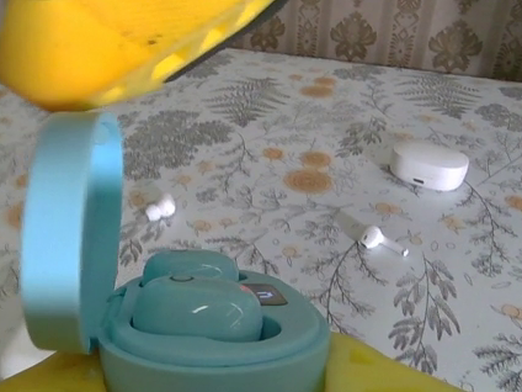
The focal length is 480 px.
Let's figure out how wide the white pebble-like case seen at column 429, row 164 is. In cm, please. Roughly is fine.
4
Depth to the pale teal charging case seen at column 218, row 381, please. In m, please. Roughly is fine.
0.06
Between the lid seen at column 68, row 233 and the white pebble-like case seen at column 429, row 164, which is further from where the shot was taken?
white pebble-like case
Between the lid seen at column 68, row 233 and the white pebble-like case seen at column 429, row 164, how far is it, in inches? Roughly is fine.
15
